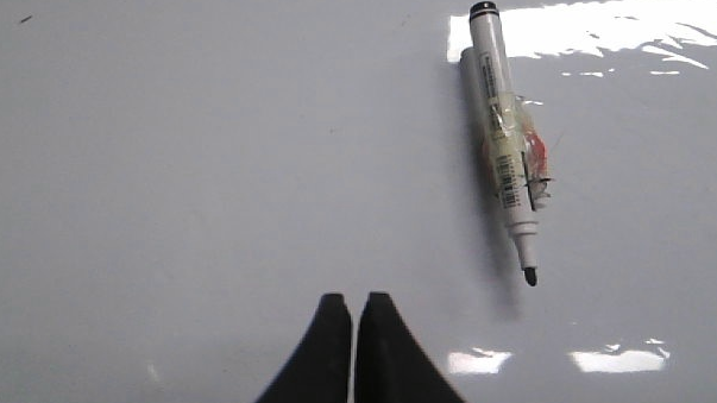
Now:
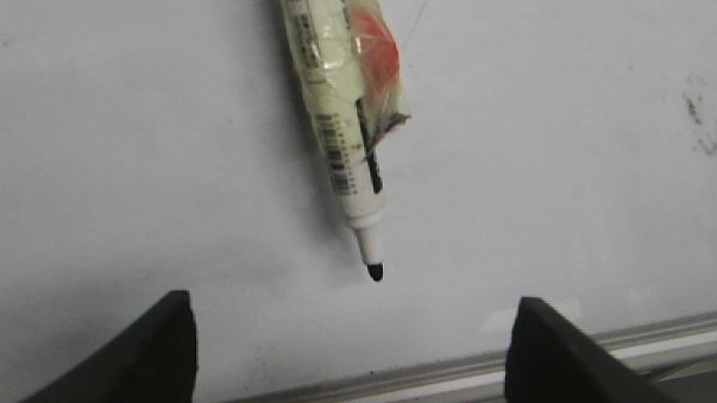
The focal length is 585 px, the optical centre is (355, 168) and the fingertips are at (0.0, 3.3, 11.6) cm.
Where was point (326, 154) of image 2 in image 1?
[501, 182]
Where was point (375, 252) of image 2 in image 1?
[530, 257]
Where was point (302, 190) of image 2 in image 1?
[478, 238]
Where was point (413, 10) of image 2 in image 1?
[555, 134]
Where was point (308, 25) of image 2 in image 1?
[497, 108]
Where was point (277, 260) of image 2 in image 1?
[455, 287]
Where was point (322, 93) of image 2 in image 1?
[502, 143]
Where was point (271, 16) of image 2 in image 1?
[471, 132]
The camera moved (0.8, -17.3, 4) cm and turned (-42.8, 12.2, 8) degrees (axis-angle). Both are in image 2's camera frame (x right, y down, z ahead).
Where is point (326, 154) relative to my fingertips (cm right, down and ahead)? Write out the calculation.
Match in image 1: (501, 182)
Lens distortion: small
Corrected for the turn = (501, 182) rotated by (42.8, -12.2, -8) degrees = (357, -360)
Parallax in y = -360 - 154 = -514 px
Pixels from centre = -360 - 168 = -528 px
Depth = (focal length · move down - pixels from centre · move ahead) / parallax = (585 · (-17.3) - (-528) · 4) / (-514) = (-10120.5 - (-2112)) / (-514) = -8008.5 / (-514) = 15.6 cm
Right of the camera = (x - centre x) · depth / focal length = (326 - 355) · 15.6 / 585 = -0.8 cm
Down from the camera = (y - centre y) · depth / focal length = (154 - 168) · 15.6 / 585 = -0.4 cm
Offset = (right, down, depth) - fingertips = (-0.8, -0.4, 15.6) - (0.0, 3.3, 11.6) = (-0.8, -3.7, 4.0) cm
Between the fingers? no
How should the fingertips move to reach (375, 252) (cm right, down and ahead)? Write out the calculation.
Match in image 1: (530, 257)
Lens distortion: small
Corrected for the turn = (530, 257) rotated by (42.8, -12.2, -8) degrees = (393, -245)
Parallax in y = -245 - 252 = -497 px
Pixels from centre = -245 - 168 = -413 px
Depth = (focal length · move down - pixels from centre · move ahead) / parallax = (585 · (-17.3) - (-413) · 4) / (-497) = (-10120.5 - (-1652)) / (-497) = -8468.5 / (-497) = 17.0 cm
Right of the camera = (x - centre x) · depth / focal length = (375 - 355) · 17.0 / 585 = 0.6 cm
Down from the camera = (y - centre y) · depth / focal length = (252 - 168) · 17.0 / 585 = 2.4 cm
Offset = (right, down, depth) - fingertips = (0.6, 2.4, 17.0) - (0.0, 3.3, 11.6) = (0.6, -0.9, 5.4) cm
Between the fingers? no
